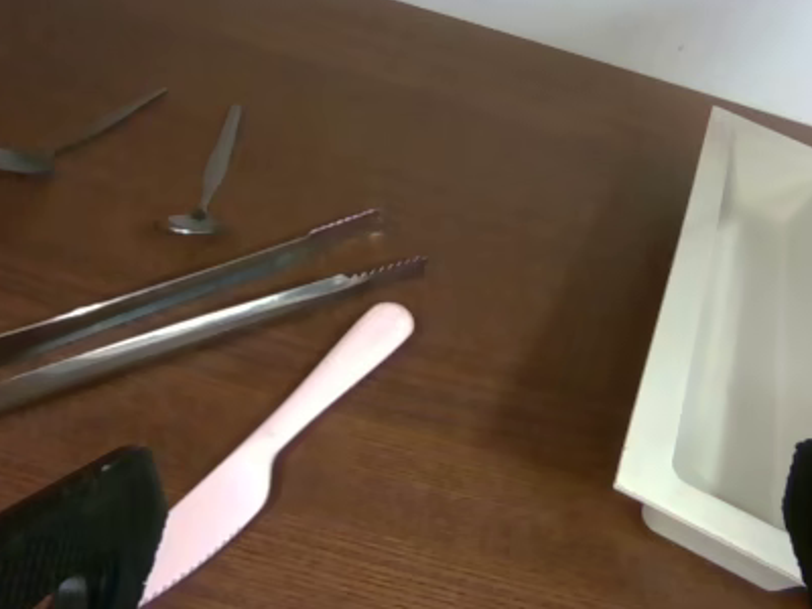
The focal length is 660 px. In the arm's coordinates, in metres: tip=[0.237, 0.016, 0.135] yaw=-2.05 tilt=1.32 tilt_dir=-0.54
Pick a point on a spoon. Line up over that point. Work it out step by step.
Spoon: at (15, 161)
Where the gripper would land: below the picture
Offset right in the picture ≈ -0.199 m
Offset up in the picture ≈ 0.220 m
Picture right, in the arm's axes = (cos(yaw), sin(yaw)) = (cos(-2.05), sin(-2.05)) = (-0.461, -0.887)
Picture up, in the arm's axes = (-sin(yaw), cos(yaw)) = (0.887, -0.461)
Move = offset right × picture right + offset up × picture up = -0.199 × (-0.461, -0.887) + 0.220 × (0.887, -0.461) = (0.287, 0.075) m
New position = tip + move = (0.237, 0.016) + (0.287, 0.075) = (0.524, 0.091) m
Length of the move = √(0.287² + 0.075²) = 0.297 m
Lined up to begin with (within 0.02 m)? 0.297 ≥ 0.02, so no
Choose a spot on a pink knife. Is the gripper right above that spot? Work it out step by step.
Pink knife: at (222, 504)
Where the gripper would land: below the picture
Offset right in the picture ≈ -0.052 m
Offset up in the picture ≈ 0.062 m
Picture right, in the arm's axes = (cos(yaw), sin(yaw)) = (cos(-2.05), sin(-2.05)) = (-0.461, -0.887)
Picture up, in the arm's axes = (-sin(yaw), cos(yaw)) = (0.887, -0.461)
Move = offset right × picture right + offset up × picture up = -0.052 × (-0.461, -0.887) + 0.062 × (0.887, -0.461) = (0.079, 0.018) m
New position = tip + move = (0.237, 0.016) + (0.079, 0.018) = (0.316, 0.034) m
Length of the move = √(0.079² + 0.018²) = 0.081 m
Lined up (within 0.02 m)? 0.081 ≥ 0.02, so no
